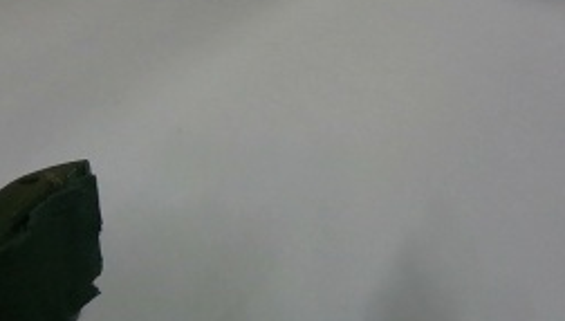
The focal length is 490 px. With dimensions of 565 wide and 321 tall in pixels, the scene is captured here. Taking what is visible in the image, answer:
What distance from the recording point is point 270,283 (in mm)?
139

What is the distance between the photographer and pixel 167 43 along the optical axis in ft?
0.661

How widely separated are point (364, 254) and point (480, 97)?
10.5 centimetres

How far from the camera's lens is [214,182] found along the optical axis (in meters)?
0.159

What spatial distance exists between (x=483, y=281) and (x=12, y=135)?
0.158 meters

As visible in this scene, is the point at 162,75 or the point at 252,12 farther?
the point at 252,12

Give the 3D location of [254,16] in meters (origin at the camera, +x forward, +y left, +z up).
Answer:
(0.225, 0.013, 0.066)

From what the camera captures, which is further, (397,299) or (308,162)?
(308,162)

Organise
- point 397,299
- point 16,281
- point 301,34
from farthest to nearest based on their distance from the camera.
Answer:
point 301,34
point 397,299
point 16,281

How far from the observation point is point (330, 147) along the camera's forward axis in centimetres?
17.8

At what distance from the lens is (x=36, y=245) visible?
0.071m

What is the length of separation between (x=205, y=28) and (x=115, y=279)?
0.398 feet

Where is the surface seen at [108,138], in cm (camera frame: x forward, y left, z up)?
(16.4, 5.8, 0.8)

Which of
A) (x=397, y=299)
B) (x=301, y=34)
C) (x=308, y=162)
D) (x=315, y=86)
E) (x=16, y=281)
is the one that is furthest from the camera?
(x=301, y=34)

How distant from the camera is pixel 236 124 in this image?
178mm

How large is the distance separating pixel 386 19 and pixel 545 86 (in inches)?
3.25

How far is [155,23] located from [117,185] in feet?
0.288

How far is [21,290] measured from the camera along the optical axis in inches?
2.62

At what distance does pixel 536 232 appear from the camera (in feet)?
0.550

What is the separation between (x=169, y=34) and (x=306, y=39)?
0.060 meters

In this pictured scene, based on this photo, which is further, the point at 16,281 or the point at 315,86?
the point at 315,86

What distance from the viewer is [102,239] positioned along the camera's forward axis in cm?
13.9

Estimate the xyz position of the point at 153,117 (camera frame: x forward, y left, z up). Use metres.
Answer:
(0.174, 0.046, 0.015)
